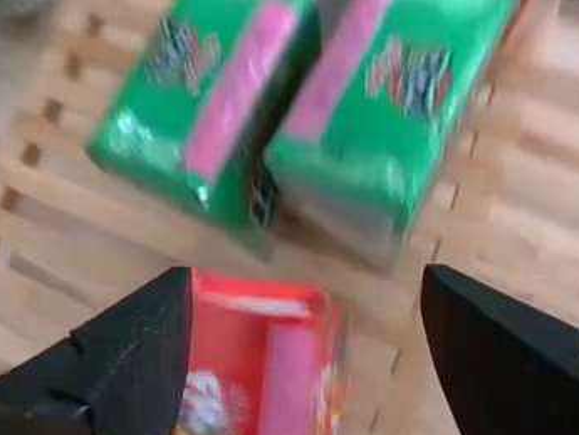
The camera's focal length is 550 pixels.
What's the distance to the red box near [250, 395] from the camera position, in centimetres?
~13.1 cm
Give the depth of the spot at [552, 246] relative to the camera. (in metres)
~0.412 m
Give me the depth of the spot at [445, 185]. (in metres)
~0.258 m
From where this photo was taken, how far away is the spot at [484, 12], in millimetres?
~144 mm
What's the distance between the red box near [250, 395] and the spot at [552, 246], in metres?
~0.348 m
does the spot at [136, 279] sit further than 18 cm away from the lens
Yes
